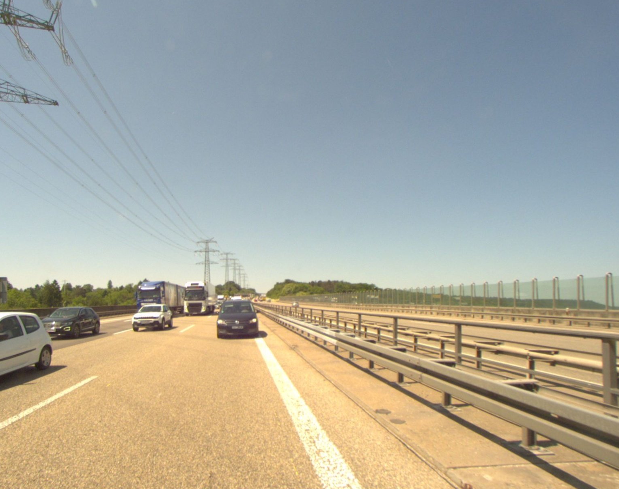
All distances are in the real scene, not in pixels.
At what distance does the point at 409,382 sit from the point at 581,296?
30.6m

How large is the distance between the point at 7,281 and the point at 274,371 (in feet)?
75.9

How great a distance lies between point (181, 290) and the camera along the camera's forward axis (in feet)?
155

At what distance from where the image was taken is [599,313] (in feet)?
93.9

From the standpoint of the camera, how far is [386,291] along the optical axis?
214 ft

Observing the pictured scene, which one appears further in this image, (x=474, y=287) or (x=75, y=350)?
(x=474, y=287)

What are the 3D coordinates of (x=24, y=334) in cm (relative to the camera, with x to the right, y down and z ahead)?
(-672, 203, 735)

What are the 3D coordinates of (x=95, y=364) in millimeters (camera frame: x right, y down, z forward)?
(-6114, 3318, 9181)

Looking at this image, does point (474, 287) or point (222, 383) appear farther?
point (474, 287)

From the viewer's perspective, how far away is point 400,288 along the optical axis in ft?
195

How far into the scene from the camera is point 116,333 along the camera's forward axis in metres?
18.7

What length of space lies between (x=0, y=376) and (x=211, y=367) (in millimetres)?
4592

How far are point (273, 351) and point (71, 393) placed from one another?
6565mm

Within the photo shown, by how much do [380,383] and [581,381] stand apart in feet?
9.30

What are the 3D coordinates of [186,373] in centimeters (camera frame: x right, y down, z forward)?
(-293, 301, 804)

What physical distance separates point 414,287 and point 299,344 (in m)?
45.2

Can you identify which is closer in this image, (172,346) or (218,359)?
(218,359)

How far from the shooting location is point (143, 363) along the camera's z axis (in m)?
9.26

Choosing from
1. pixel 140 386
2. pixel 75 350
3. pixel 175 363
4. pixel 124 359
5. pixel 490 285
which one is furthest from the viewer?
pixel 490 285

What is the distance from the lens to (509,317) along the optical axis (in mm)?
34865

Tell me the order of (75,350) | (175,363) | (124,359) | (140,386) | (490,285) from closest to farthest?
(140,386), (175,363), (124,359), (75,350), (490,285)

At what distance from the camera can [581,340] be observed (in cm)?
1968

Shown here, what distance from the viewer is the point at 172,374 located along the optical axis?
25.7ft
